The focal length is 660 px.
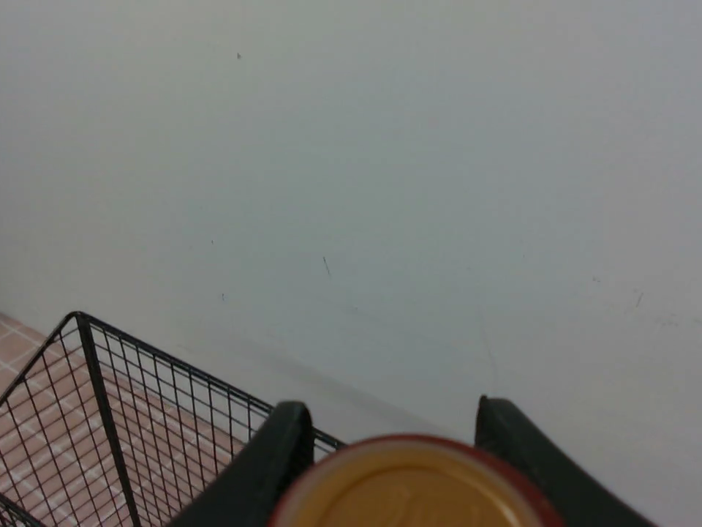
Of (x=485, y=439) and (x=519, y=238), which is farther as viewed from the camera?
(x=519, y=238)

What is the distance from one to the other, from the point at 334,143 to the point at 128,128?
0.187 meters

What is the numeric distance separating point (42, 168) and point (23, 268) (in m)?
0.162

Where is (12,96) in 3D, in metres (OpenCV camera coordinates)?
(-0.279, -0.138, 0.563)

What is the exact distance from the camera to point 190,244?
0.521m

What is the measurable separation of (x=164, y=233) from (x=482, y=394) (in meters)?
0.280

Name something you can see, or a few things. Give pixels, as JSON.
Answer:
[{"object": "cap", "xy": [412, 484]}]

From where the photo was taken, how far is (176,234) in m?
0.525

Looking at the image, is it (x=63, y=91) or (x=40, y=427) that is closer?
(x=63, y=91)

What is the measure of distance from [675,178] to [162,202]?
364 millimetres

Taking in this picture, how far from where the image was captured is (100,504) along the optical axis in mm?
571

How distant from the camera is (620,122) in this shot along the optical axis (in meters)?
0.297

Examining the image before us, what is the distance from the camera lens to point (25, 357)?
0.740 metres

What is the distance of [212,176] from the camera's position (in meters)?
0.469

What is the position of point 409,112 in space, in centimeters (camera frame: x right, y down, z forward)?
(3.1, -8.1, 35.6)

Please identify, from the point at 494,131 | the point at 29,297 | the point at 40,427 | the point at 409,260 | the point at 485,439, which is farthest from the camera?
the point at 29,297

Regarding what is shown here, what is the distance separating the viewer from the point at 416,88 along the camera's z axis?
0.347m

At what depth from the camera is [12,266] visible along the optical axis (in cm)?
72.0
